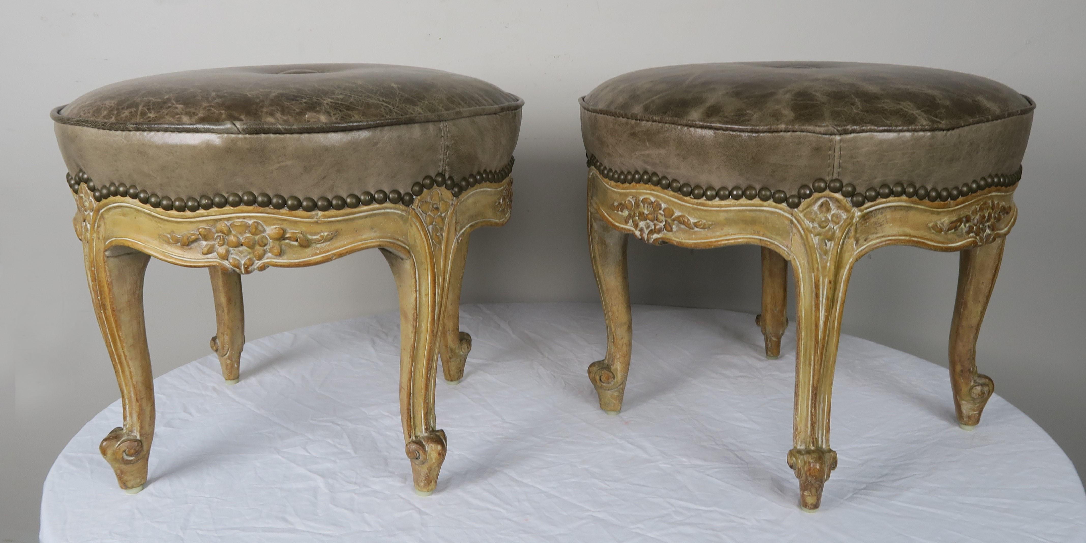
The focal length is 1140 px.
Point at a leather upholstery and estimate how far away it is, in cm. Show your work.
Location: (288, 129)
Endpoints: (57, 136), (519, 123)
Size in the image = √((519 − 57)² + (136 − 123)²) = 462 px
Physical size ≈ 45.4 cm
Depth = focal length × physical size / size in the image = 1140 × 45.4 / 462 = 112.0 cm
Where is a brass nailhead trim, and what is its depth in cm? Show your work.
Location: (292, 199)
Endpoints: (74, 189), (510, 173)
Size in the image = √((510 − 74)² + (189 − 173)²) = 436 px
Physical size ≈ 43.1 cm
Depth = focal length × physical size / size in the image = 1140 × 43.1 / 436 = 112.7 cm
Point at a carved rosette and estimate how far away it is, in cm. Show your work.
Location: (244, 243)
Endpoints: (168, 241), (333, 237)
Size in the image = √((333 − 168)² + (241 − 237)²) = 165 px
Physical size ≈ 16.3 cm
Depth = focal length × physical size / size in the image = 1140 × 16.3 / 165 = 112.6 cm
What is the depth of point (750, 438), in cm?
139.4
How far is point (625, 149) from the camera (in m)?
1.273
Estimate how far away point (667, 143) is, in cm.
121.2
